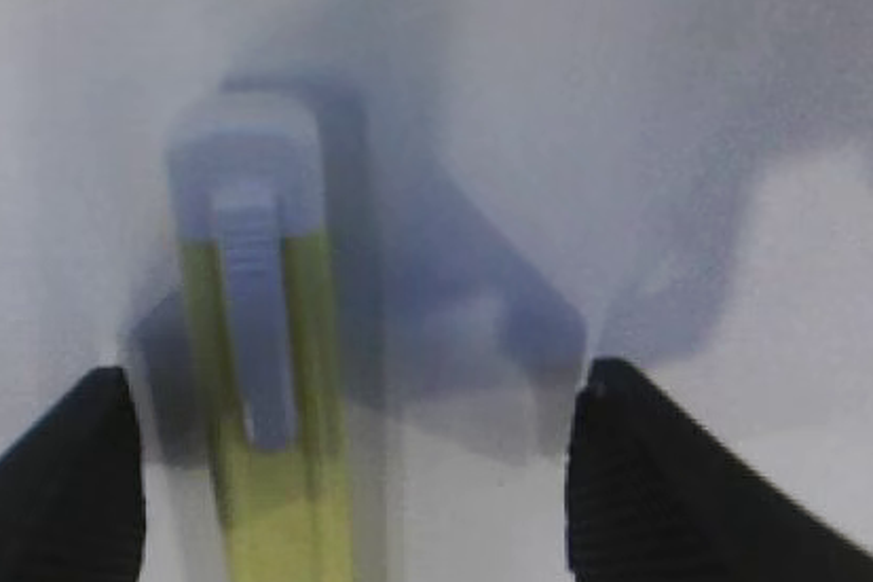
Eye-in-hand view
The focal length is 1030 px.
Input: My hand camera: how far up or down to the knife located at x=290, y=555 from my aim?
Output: 0.7in down
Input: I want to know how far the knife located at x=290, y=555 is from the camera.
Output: 4.8in
